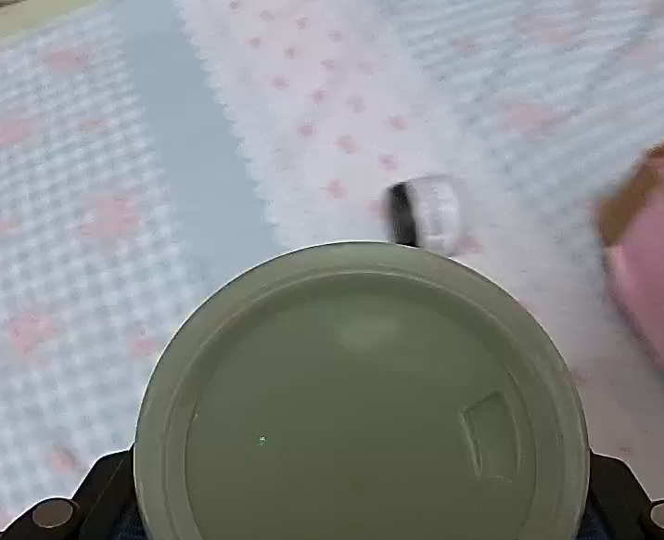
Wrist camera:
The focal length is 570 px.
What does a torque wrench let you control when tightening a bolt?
The torque applied to the bolt.

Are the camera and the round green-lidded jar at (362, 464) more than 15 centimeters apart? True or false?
false

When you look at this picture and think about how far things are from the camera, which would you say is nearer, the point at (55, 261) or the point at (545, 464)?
the point at (545, 464)

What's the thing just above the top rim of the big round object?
It's a small white cylindrical item with a black end.

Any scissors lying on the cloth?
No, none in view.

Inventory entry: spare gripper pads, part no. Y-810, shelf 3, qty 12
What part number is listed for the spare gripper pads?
The spare gripper pads are listed as part no. Y-810.

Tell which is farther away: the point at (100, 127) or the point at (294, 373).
the point at (100, 127)

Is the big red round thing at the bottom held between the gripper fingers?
It's green, not red.

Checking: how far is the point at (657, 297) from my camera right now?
roughly 34.0 centimeters

